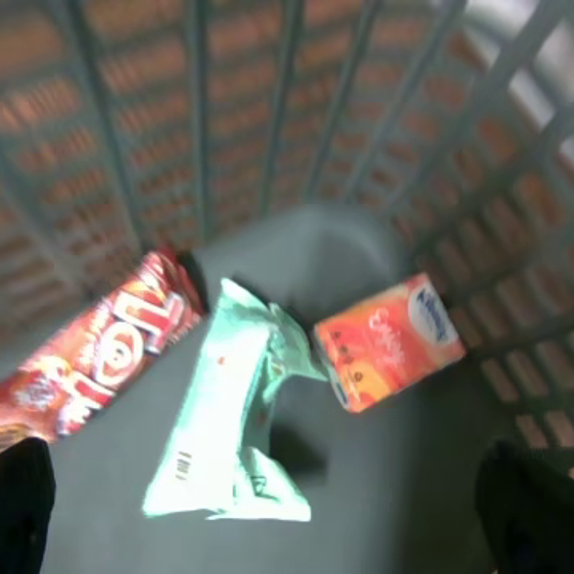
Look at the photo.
Nudge the orange packet seen at (391, 340) a little leftward in the picture: are the red snack packet seen at (43, 401) and the orange packet seen at (391, 340) then further apart or closer together?
closer together

If someone said the orange packet seen at (391, 340) is to the right of the red snack packet seen at (43, 401) in this photo, would they be wrong?
no

